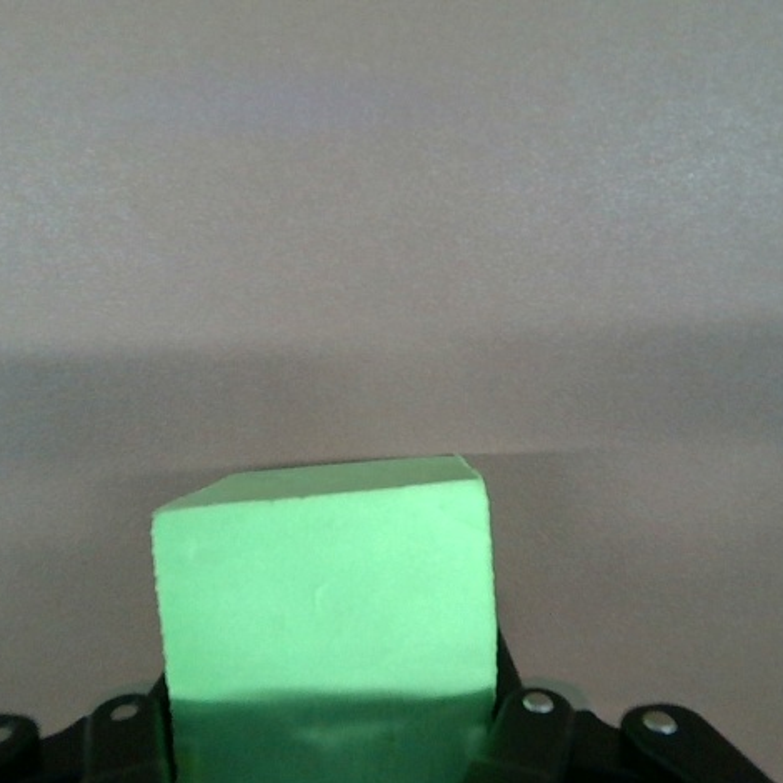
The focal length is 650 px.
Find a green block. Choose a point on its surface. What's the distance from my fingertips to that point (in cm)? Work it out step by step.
Where the fingertips would meet: at (349, 637), depth ≈ 16.4 cm
Green block: at (327, 598), depth ≈ 11.1 cm
Forward = object depth − fingertip depth = 11.1 − 16.4 = -5.3 cm
Right of the fingertips ≈ 0.0 cm
Down from the fingertips ≈ -2.6 cm
Total distance = √(forward² + right² + down²) = √((-5.3)² + 0.0² + (-2.6)²) = 5.9 cm
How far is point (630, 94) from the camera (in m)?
0.15
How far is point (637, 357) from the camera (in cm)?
16.7
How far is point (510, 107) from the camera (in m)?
0.16
